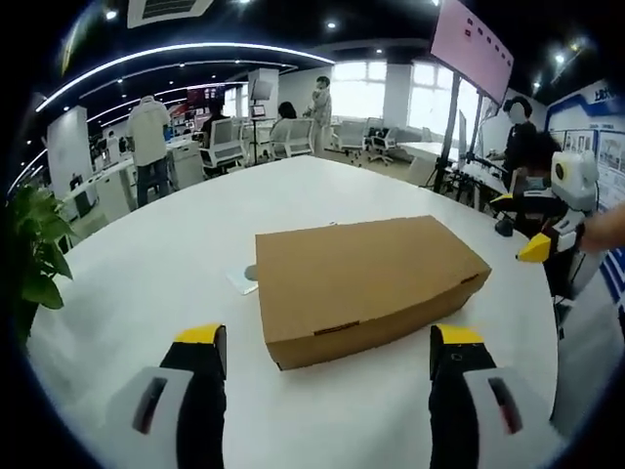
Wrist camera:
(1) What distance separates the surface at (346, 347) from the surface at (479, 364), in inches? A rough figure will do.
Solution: Approximately 6 in.
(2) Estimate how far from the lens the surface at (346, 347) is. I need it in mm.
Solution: I'd estimate 193 mm.
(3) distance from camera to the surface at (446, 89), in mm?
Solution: It's 2847 mm away.
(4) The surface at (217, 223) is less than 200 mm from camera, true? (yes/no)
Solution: no
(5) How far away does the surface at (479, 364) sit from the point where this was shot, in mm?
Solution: 61 mm or so.
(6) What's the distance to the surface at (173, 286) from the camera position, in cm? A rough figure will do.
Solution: It's about 28 cm away.
